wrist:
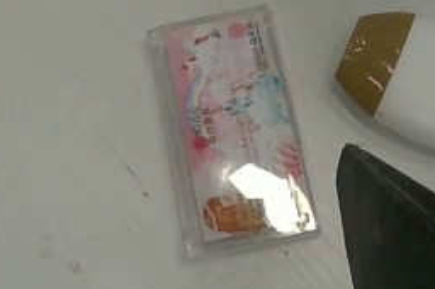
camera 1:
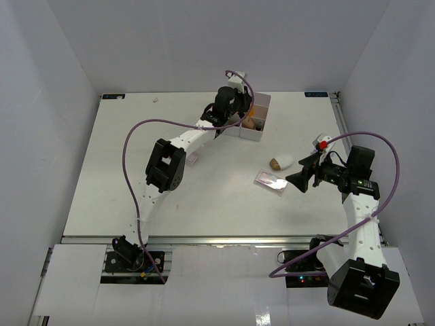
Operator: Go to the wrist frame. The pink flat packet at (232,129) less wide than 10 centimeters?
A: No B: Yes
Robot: B
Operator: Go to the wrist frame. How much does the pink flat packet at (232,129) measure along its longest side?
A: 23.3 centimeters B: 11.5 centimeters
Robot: B
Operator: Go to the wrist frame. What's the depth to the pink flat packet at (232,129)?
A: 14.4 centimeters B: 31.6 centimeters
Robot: B
